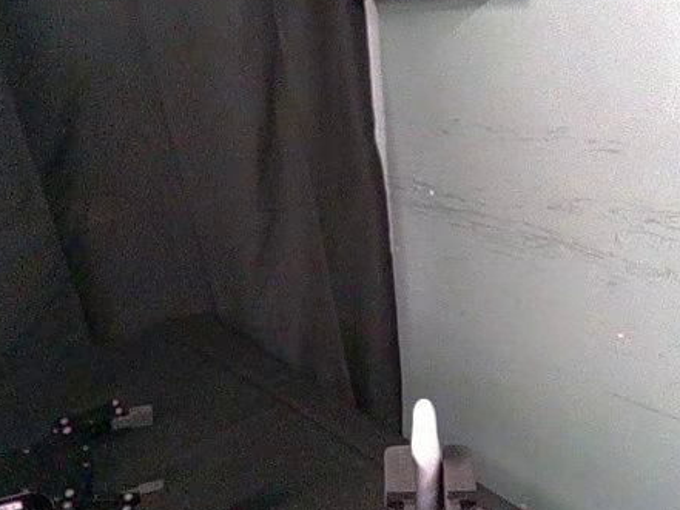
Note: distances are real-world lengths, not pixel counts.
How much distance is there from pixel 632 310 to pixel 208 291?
2.143 feet

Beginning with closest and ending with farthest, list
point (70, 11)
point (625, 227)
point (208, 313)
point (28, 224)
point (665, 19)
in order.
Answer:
point (665, 19) < point (625, 227) < point (70, 11) < point (28, 224) < point (208, 313)

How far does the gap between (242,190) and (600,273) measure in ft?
1.800

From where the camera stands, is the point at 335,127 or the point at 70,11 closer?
the point at 70,11

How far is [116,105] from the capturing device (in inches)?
33.96

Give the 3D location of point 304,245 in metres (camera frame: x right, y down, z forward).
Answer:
(-0.058, -0.016, 1.033)

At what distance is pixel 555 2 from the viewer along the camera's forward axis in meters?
0.693

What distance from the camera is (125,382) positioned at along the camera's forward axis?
33.43 inches

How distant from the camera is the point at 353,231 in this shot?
3.339 ft

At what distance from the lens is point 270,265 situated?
40.70 inches

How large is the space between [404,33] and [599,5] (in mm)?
313

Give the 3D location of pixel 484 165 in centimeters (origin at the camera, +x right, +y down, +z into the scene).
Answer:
(20.7, -12.7, 84.8)

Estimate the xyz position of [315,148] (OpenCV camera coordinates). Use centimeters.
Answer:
(-3.8, -17.1, 97.5)

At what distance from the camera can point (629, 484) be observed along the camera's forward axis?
2.666 feet

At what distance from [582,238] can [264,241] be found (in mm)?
505

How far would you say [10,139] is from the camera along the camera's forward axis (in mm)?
807

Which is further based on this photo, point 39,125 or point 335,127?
point 335,127

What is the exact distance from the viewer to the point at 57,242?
88.3 centimetres

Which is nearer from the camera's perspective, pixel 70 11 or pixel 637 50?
pixel 637 50

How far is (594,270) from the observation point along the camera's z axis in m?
0.759

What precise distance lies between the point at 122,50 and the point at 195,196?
234mm

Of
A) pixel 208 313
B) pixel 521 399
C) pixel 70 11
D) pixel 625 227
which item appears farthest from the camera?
pixel 208 313

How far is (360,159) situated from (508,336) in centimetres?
36.2
